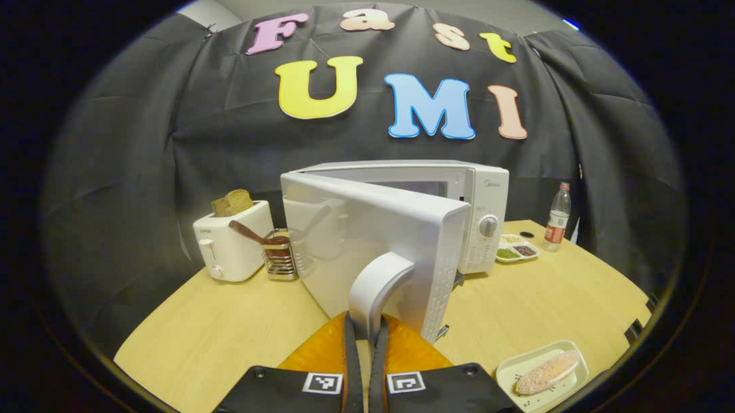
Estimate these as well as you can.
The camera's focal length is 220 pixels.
(1) If I'm looking through this camera, how far away is the table at pixel x=221, y=335? (in millimeters) No need to be exact. Don't use digits.
Solution: Two hundred fifty-two millimetres
(2) For this image, determine the depth of the spot at x=390, y=333. (in millimeters) No need to be exact. Don't use digits.
Solution: One hundred three millimetres
(3) The microwave oven at pixel x=471, y=194 or the spot at x=321, y=157, which one's closer?
Solution: The microwave oven at pixel x=471, y=194
(4) Quick one: the spot at x=438, y=183 nearer the lens than the spot at x=306, y=83? Reply YES or NO.
Solution: YES
(5) Measure how much further back the spot at x=201, y=210 is relative to the spot at x=261, y=231. (in millimeters) No need to be exact. Don't use digits.
Solution: One hundred eighty millimetres
(6) What's the distance between the microwave oven at pixel x=471, y=194 and the table at pixel x=221, y=335? (in millimeters) No need to be exact. Don't use digits.
Solution: Five hundred sixty-four millimetres
(7) Please estimate how far the spot at x=438, y=183 lies from the spot at x=306, y=83. (in millimeters) No need to be exact. Don't use digits.
Solution: Six hundred seventy-eight millimetres
(8) From this vantage point, how far off is the spot at x=389, y=128? (in millimeters) No need to be exact. Don't use digits.
Solution: Seven hundred sixty-seven millimetres
